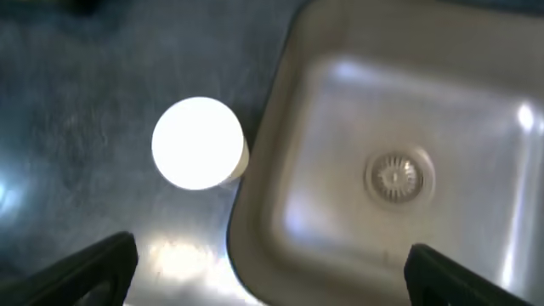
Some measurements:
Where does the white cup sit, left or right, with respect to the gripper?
left
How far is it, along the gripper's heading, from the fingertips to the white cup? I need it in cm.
12.5
